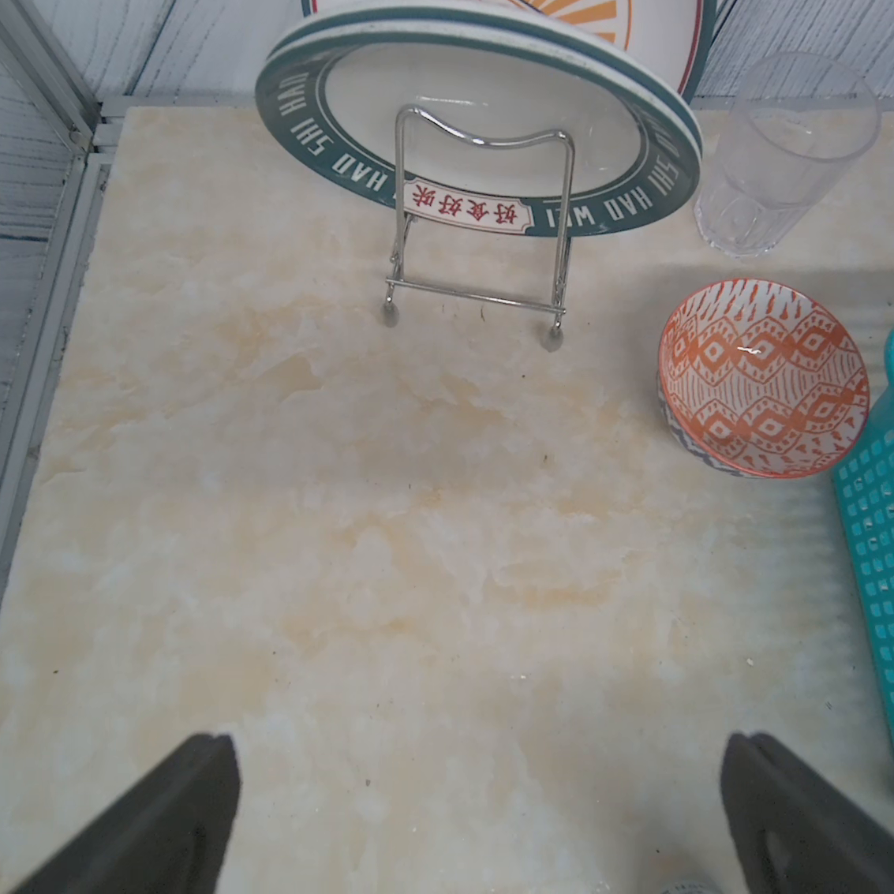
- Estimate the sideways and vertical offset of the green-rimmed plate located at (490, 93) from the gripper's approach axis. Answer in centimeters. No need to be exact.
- Right: 1 centimeter / up: 11 centimeters
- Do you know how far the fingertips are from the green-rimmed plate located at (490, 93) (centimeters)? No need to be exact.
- Around 23 centimeters
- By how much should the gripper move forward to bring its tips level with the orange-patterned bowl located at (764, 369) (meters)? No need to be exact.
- Around 0.26 meters
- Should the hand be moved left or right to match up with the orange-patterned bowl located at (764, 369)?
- Right
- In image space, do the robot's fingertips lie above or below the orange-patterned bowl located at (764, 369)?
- Below
